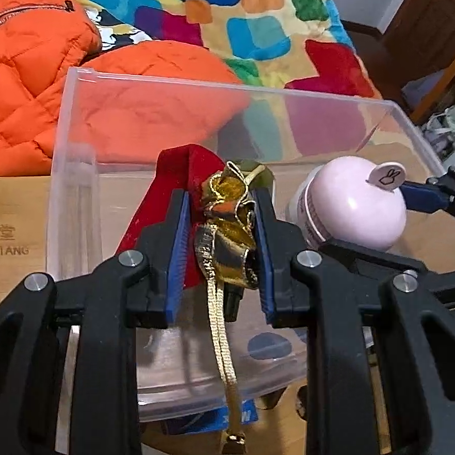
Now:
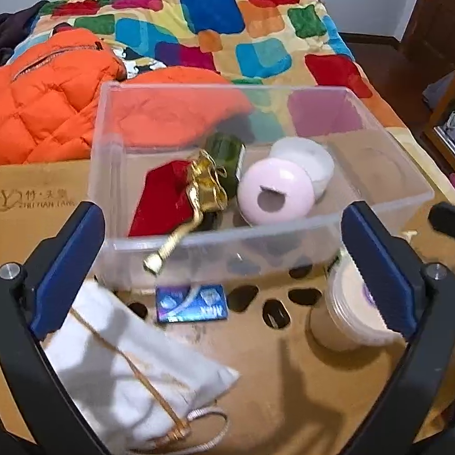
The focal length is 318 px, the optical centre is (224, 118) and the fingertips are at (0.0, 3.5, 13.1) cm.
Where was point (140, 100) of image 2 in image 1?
[118, 88]
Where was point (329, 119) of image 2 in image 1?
[357, 130]
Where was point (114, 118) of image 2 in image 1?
[82, 115]
